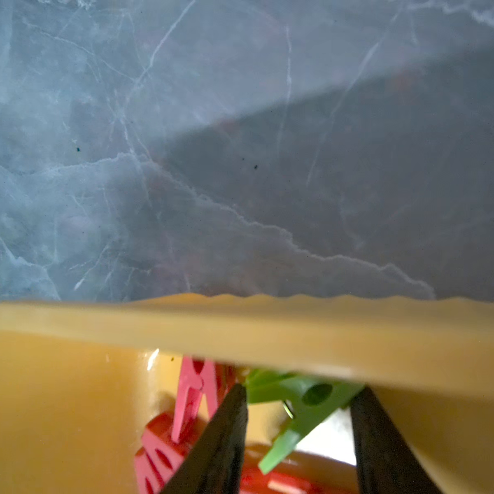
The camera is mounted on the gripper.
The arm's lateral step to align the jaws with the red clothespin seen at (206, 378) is 3 centimeters left.
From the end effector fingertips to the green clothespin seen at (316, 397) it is 1 centimeter.
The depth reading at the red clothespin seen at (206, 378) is 11 centimeters.
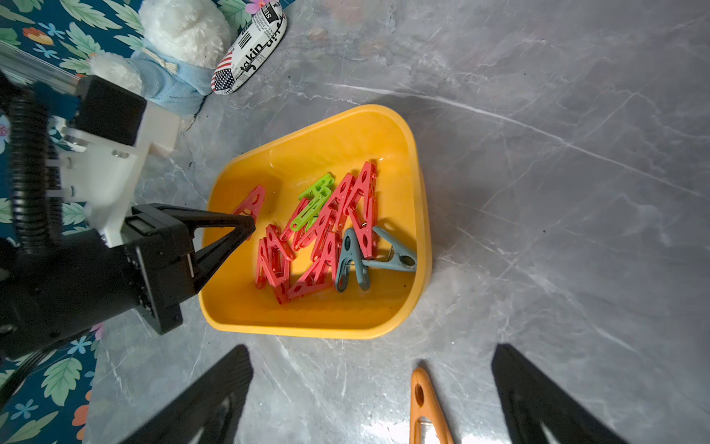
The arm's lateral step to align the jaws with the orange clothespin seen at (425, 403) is 4 centimeters right.
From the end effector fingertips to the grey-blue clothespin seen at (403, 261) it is 13 centimeters.
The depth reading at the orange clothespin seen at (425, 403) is 19 centimeters.
